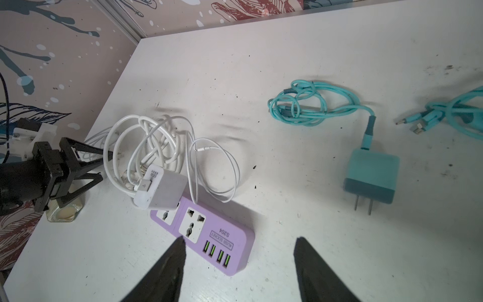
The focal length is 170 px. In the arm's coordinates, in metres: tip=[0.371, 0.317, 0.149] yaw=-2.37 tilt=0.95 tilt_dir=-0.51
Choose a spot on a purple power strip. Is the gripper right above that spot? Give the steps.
Purple power strip: pixel (224, 243)
Where the gripper would land: (281, 239)
Error right in the image ~ -0.064 m
Error up in the image ~ -0.005 m
Image right, in the arm's axes = (cos(yaw), sin(yaw)) = (cos(-2.37), sin(-2.37)) = (-0.717, -0.697)
Image up, in the arm's axes = (-sin(yaw), cos(yaw)) = (0.697, -0.717)
Move = error right * image right + error up * image up = -0.064 * (-0.717, -0.697) + (-0.005) * (0.697, -0.717) = (0.042, 0.048) m
Goal = tip + move = (0.371, 0.317) + (0.042, 0.048) = (0.413, 0.365) m
Distance to move = sqrt(0.042**2 + 0.048**2) = 0.064 m
Lined up (within 0.02 m)? 0.064 >= 0.02, so no
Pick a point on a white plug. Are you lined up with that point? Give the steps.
White plug: pixel (161, 186)
Where the gripper would land: (281, 239)
Error right in the image ~ -0.129 m
Error up in the image ~ 0.055 m
Image right, in the arm's axes = (cos(yaw), sin(yaw)) = (cos(-2.37), sin(-2.37)) = (-0.717, -0.697)
Image up, in the arm's axes = (-sin(yaw), cos(yaw)) = (0.697, -0.717)
Move = error right * image right + error up * image up = -0.129 * (-0.717, -0.697) + 0.055 * (0.697, -0.717) = (0.131, 0.050) m
Goal = tip + move = (0.371, 0.317) + (0.131, 0.050) = (0.502, 0.367) m
Distance to move = sqrt(0.131**2 + 0.050**2) = 0.140 m
Lined up (within 0.02 m)? 0.140 >= 0.02, so no
